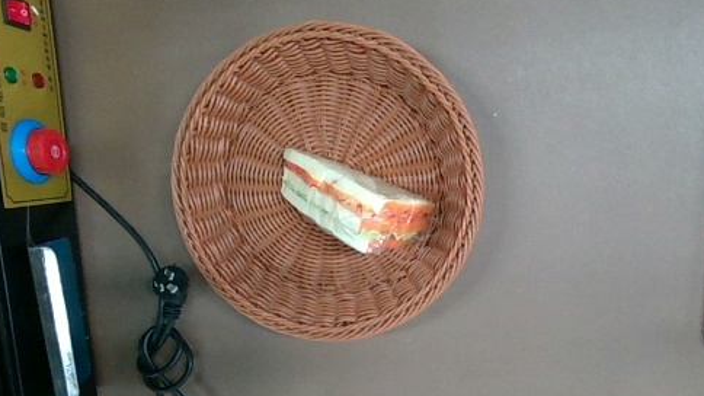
I need the round reddish-brown basket located at (239, 271) at the sandwich. Do I move it left or right in the picture? Right
Is the width of the round reddish-brown basket located at (239, 271) greater than 40 cm? Answer yes or no. No
From the sandwich, which vertical direction in the image leads to the round reddish-brown basket located at (239, 271)? Say up or down. Down
